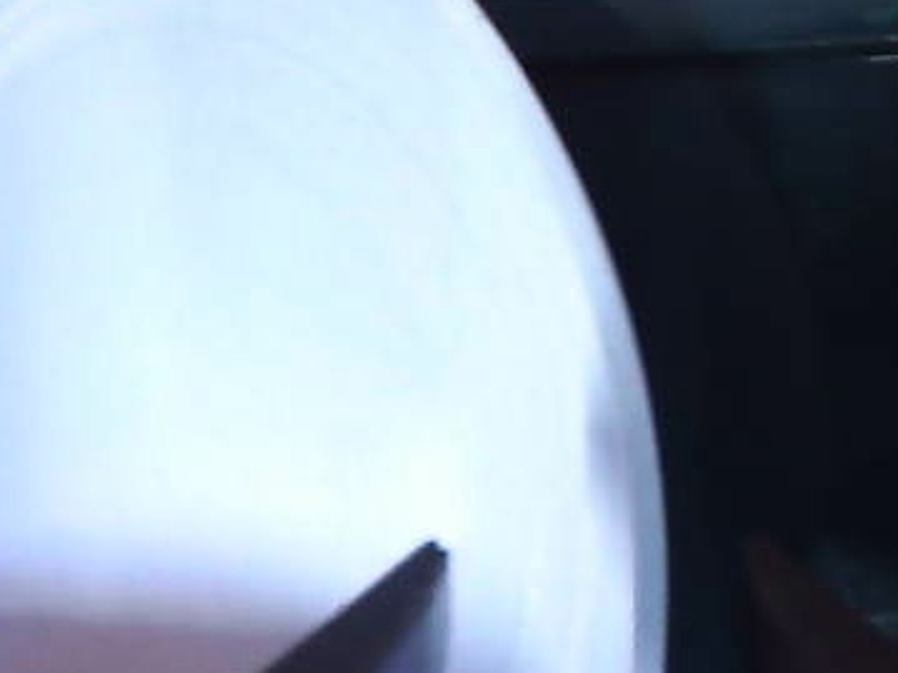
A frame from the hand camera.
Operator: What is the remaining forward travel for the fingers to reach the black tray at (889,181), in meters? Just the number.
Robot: 0.023
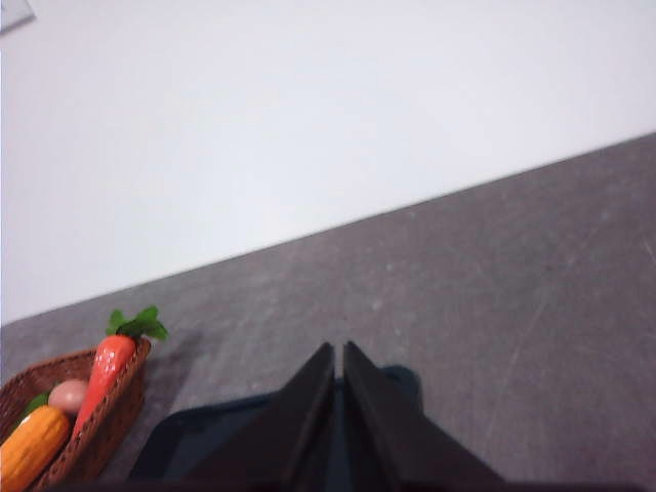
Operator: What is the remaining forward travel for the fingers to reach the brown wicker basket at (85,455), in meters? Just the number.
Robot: 0.211
